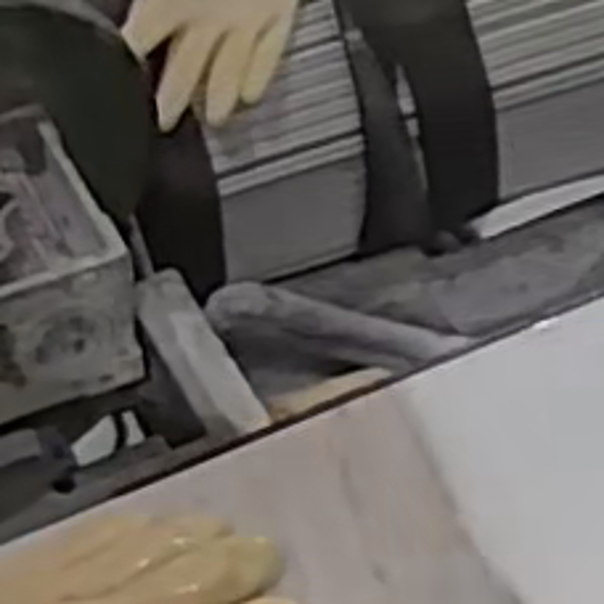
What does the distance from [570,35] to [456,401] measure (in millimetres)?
397

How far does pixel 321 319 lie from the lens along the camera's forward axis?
2.709 feet

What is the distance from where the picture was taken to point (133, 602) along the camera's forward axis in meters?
0.61

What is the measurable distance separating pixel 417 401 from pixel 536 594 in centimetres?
11.0

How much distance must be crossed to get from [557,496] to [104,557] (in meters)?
0.20

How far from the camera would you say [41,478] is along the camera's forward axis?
744 mm

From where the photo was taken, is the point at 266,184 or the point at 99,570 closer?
the point at 99,570

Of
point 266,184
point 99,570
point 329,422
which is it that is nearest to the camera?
point 99,570

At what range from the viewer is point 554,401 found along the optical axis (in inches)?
27.67

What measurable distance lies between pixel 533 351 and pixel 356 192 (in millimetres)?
327

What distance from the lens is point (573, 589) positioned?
25.18 inches

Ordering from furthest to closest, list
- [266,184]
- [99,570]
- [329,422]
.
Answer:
[266,184]
[329,422]
[99,570]

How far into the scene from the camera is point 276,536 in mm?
662

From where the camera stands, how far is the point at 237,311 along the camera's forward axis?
79.9 centimetres

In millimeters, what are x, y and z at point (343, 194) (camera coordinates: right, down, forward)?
(27, -70, 1030)

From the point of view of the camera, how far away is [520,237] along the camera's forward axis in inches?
51.07

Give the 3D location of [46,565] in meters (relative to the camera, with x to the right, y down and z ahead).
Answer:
(-0.108, 0.111, 0.650)

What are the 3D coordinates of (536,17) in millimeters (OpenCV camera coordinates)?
(150, -182, 1025)

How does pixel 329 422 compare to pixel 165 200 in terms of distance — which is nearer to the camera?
pixel 329 422

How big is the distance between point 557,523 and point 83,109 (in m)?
0.32

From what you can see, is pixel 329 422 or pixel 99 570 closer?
pixel 99 570

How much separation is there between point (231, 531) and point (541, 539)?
0.13m

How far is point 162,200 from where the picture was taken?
3.328 ft
